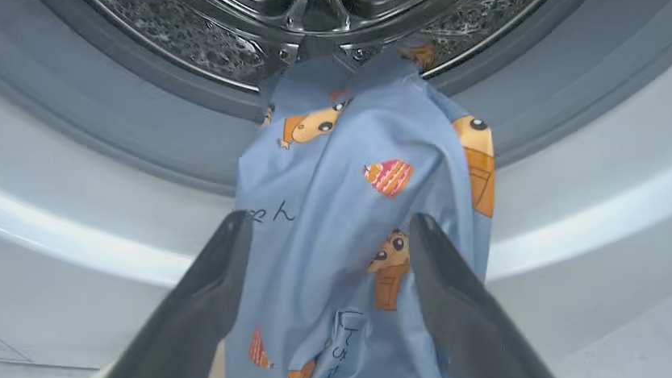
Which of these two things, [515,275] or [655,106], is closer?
[655,106]

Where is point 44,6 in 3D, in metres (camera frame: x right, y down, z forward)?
(-0.137, -0.087, 0.185)

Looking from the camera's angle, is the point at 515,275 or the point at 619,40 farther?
the point at 515,275

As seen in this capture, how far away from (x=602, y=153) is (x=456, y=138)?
8.1 cm

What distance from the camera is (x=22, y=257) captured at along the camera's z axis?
251mm

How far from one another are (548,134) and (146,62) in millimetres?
223

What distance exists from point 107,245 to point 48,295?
0.276 feet

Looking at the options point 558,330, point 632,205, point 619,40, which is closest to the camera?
point 619,40

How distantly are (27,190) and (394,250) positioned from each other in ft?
0.691

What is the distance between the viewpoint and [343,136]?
0.201 meters

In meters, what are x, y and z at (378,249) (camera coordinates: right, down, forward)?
(0.023, 0.032, 0.213)

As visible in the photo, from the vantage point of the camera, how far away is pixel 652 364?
1.759ft

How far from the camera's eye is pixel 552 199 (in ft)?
0.757

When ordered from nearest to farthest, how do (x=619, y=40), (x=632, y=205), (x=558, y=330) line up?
1. (x=619, y=40)
2. (x=632, y=205)
3. (x=558, y=330)

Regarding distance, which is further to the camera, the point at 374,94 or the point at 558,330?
the point at 558,330

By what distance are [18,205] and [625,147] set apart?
1.097 ft

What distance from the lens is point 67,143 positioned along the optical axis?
20.4 centimetres

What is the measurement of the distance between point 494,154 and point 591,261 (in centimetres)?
11.2

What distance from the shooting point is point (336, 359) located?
0.830 feet

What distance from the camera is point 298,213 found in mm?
207

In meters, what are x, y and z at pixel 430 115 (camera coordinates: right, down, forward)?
(0.048, -0.037, 0.199)

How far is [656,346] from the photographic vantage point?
0.555m

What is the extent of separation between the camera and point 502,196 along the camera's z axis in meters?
0.233
